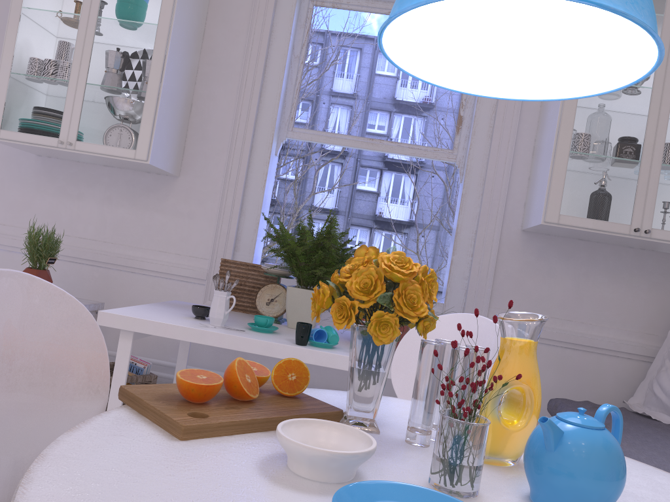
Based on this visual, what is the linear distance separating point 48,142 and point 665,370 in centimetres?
302

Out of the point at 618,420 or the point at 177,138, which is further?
the point at 177,138

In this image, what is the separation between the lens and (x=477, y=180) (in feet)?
9.76

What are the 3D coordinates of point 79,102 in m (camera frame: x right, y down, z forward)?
(-1.21, -0.70, 2.74)

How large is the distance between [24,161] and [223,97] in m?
1.16

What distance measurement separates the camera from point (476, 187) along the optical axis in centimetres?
298

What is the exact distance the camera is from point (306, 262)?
242cm

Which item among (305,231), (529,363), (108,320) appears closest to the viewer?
(529,363)

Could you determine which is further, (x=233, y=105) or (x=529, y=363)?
(x=233, y=105)

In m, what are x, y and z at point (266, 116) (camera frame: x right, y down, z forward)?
(-0.36, -0.72, 3.09)

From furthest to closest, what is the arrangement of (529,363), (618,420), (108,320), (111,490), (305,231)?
(305,231) > (108,320) > (529,363) > (618,420) > (111,490)

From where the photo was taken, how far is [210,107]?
3.09 meters

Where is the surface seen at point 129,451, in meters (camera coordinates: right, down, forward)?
(-0.28, 0.27, 0.79)

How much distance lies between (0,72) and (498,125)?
8.02 feet

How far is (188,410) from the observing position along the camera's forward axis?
0.94 m

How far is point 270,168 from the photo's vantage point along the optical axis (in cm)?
313

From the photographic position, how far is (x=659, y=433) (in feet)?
7.26

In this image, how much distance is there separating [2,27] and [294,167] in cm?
352

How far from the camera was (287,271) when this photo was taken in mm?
2552

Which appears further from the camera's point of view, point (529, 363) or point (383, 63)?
point (383, 63)

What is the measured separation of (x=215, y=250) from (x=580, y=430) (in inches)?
96.4

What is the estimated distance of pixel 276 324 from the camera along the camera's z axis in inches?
98.1

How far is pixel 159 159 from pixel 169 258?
551 millimetres
